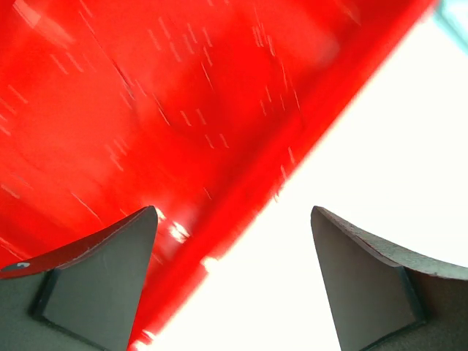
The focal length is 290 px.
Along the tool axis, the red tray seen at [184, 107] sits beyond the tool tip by 0.146 metres.
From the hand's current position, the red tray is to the left.
